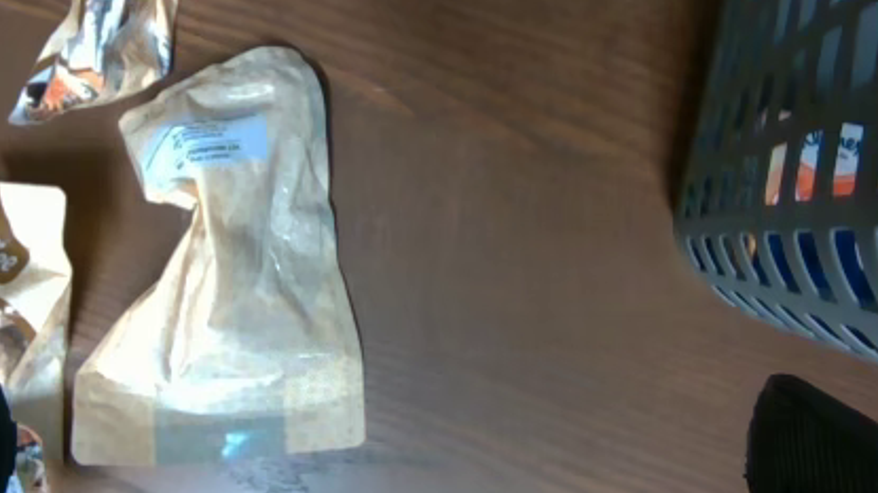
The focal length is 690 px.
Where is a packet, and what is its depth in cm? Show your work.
Location: (218, 379)
Edge pixels: (195, 77), (220, 459)
Apparent size = √((220 - 195)² + (459 - 77)²) = 383 px
Physical size ≈ 20.6 cm
Distance from the camera = focal length × physical size / apparent size = 690 × 20.6 / 383 = 37.1 cm
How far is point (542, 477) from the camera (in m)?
0.374
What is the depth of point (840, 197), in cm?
20.0
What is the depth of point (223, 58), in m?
0.410
